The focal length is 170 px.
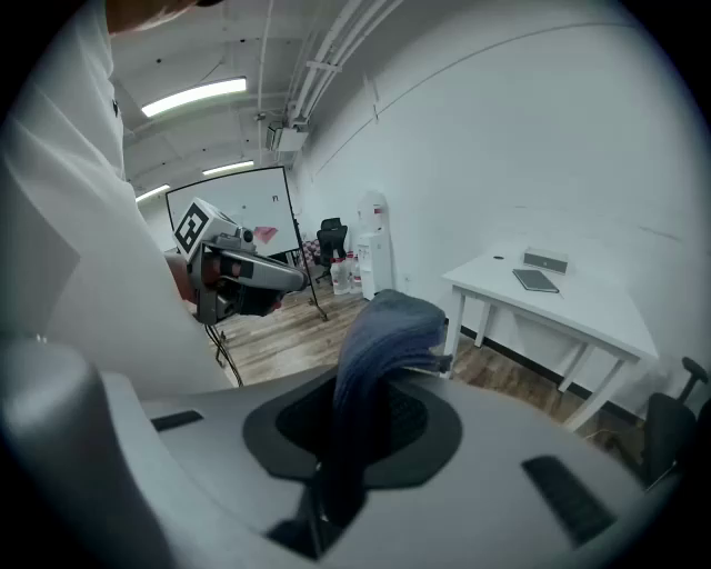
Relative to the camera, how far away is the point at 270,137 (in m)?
2.225

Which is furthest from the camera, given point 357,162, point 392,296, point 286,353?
point 357,162

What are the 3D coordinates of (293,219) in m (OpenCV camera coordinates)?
(-0.627, -0.627, 1.571)

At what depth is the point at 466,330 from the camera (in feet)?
3.961

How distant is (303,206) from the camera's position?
159.50 inches

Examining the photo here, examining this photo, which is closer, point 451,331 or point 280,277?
point 280,277

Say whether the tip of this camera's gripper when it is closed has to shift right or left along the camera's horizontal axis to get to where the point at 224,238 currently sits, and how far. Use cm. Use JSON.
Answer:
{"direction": "left", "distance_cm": 16.4}

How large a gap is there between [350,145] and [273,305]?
7.772ft

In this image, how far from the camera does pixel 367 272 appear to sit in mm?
1906

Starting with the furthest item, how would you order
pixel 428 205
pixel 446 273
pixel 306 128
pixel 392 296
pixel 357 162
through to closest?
pixel 306 128 > pixel 357 162 > pixel 428 205 > pixel 446 273 > pixel 392 296

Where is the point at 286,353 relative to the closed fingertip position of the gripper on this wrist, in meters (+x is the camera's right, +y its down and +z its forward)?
(-0.632, 0.604, 1.288)

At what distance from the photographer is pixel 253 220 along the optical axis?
4.512 ft

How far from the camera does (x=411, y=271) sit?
65.86 inches

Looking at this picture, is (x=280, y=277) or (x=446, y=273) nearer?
(x=280, y=277)

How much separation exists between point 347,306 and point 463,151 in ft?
6.088

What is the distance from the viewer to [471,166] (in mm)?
836

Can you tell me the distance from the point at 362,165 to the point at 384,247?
3.376 feet

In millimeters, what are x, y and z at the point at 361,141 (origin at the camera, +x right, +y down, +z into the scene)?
(62, -1629, 1616)

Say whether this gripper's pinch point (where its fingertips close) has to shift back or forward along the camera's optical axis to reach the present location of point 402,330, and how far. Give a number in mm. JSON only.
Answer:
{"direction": "back", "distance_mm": 21}

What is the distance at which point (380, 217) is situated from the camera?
170.2 centimetres

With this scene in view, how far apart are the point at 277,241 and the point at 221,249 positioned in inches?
60.44

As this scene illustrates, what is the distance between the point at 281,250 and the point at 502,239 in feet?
5.983

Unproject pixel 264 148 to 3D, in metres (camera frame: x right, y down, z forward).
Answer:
(-1.860, -2.723, 2.631)

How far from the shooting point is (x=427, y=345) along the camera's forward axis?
9.4 cm

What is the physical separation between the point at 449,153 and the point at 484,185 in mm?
349

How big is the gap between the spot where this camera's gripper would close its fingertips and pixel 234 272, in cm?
16.5

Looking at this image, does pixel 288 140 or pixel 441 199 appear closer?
pixel 441 199
